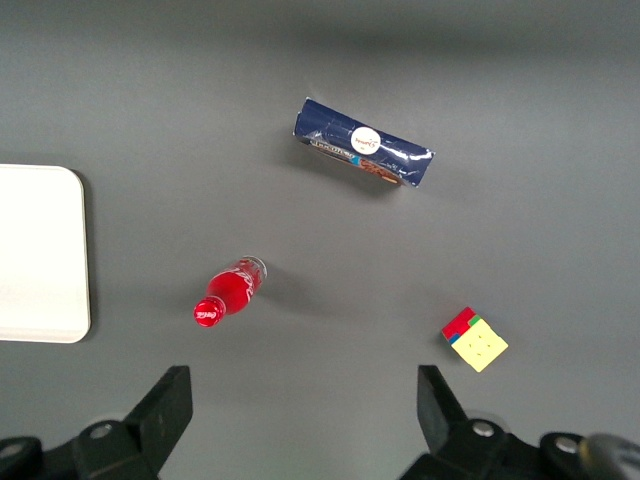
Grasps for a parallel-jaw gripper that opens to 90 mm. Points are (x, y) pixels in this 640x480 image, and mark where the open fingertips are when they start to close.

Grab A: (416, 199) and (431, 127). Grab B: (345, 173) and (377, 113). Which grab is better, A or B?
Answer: B

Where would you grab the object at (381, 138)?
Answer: [[352, 165], [371, 120]]

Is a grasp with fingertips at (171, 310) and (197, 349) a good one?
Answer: No

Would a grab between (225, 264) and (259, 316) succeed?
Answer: No

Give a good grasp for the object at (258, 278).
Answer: [[202, 285], [236, 317]]

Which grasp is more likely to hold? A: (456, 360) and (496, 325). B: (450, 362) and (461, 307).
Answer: A

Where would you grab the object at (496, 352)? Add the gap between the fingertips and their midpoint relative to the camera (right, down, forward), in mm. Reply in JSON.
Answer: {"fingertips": [[446, 350], [500, 327]], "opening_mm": 82, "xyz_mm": [212, 141, 548]}

